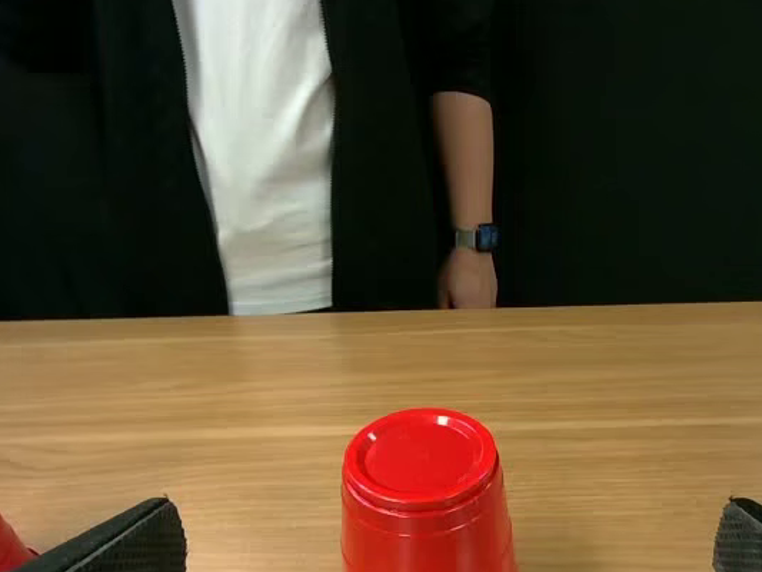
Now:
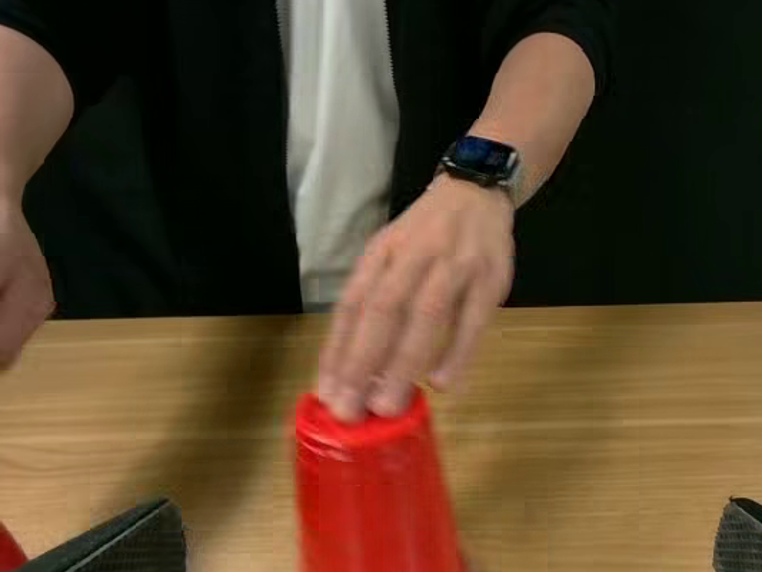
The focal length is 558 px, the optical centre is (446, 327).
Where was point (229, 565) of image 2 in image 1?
[227, 565]
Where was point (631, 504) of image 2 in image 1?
[631, 503]
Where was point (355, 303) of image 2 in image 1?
moved
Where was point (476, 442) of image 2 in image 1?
hidden
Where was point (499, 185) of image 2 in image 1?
moved
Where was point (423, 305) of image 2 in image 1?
moved
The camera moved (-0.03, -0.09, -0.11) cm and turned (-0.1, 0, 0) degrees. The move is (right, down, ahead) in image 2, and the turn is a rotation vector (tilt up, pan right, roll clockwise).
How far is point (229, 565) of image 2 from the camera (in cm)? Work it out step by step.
In image 1: (227, 565)
Lens distortion: small
Corrected for the turn = (227, 565) rotated by (0.1, 0, 0) degrees = (227, 564)
Shift in x = 227 - 229 = -2 px, too small to triangulate
Depth ~ 31.9 cm
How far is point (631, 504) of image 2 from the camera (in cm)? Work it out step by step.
In image 1: (631, 503)
Lens distortion: small
Corrected for the turn = (631, 503) rotated by (0.1, 0, 0) degrees = (631, 502)
Shift in y = 502 - 504 = -2 px, too small to triangulate
Depth ~ 34.9 cm
